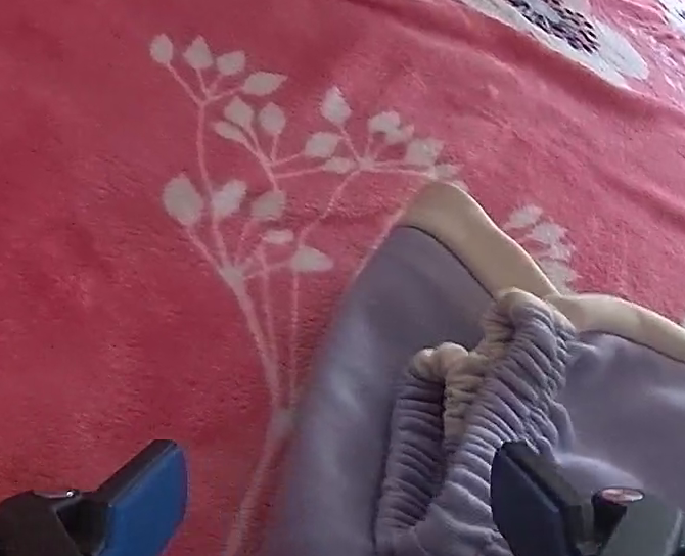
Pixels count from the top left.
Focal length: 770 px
(1) Please tell me whether the spot at pixel [413, 319] or the spot at pixel [633, 72] is farther from the camera.
Solution: Farther: the spot at pixel [633, 72]
(2) depth from camera for the spot at pixel [88, 279]
Solution: I'd say 8.2in.
(3) What distance is there between the spot at pixel [242, 59] and the spot at pixel [59, 205]?
Solution: ~4.7in
(4) How long would a straight line from the spot at pixel [633, 72] to the spot at pixel [572, 227] be?
Solution: Looks like 11.0in.
(5) How do the spot at pixel [555, 100] and the spot at pixel [572, 227] compare, which is closer to the camera?
Solution: The spot at pixel [572, 227], I think.
